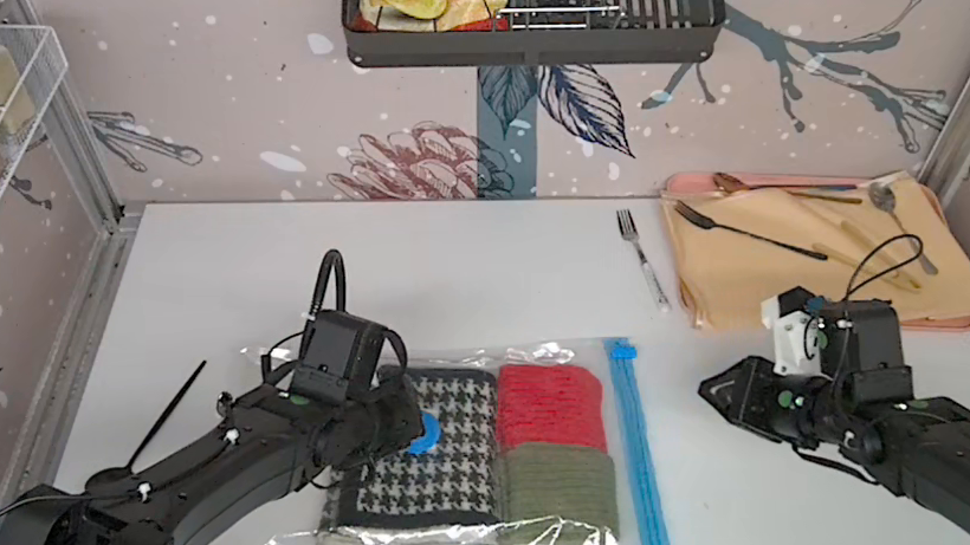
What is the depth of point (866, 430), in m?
0.661
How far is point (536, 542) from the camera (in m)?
0.880
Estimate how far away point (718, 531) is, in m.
0.912
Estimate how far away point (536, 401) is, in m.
0.972
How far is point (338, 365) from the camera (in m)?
0.722
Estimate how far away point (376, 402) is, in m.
0.807
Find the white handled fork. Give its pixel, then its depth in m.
(660, 299), 1.114 m
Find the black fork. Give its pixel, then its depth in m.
(803, 252), 1.174 m
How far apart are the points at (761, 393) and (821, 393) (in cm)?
6.2
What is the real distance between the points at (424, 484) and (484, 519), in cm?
7.6
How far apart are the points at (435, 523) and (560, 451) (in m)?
0.158
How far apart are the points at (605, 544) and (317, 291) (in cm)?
39.6
